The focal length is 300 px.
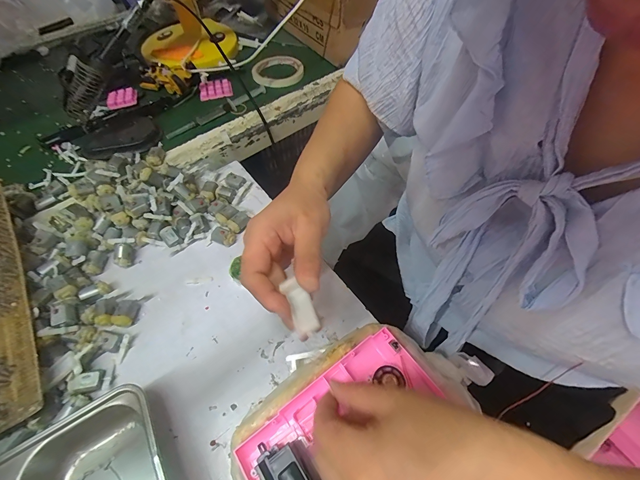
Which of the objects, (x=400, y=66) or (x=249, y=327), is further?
(x=249, y=327)

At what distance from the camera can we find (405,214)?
1.393 ft

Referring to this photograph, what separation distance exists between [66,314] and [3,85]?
24.22 inches

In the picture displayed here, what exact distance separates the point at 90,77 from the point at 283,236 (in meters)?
0.391

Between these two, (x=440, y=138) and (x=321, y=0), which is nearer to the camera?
(x=440, y=138)

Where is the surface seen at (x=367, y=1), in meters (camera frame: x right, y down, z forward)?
(0.083, -0.417, 0.517)

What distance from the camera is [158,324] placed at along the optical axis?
13.05 inches

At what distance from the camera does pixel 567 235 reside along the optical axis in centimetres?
17.9

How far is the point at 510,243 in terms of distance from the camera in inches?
8.81

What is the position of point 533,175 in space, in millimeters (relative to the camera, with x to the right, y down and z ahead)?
(140, -42, 193)

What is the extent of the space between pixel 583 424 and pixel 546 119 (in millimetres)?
402

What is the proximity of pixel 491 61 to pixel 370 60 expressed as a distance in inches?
6.77

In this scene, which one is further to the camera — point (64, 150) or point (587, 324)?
point (64, 150)

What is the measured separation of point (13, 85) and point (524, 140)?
0.901 metres

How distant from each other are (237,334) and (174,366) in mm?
70

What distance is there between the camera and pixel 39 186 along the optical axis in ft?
1.444

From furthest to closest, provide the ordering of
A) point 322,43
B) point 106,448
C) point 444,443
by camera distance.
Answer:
1. point 322,43
2. point 106,448
3. point 444,443

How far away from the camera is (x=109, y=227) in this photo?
37.6cm

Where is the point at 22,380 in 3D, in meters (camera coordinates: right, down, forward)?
(-0.269, 0.127, 0.267)

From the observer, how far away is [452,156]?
0.227 metres

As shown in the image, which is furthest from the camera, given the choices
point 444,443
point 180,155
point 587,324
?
point 180,155

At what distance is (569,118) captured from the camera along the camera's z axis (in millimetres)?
163

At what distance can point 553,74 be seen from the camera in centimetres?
16.3
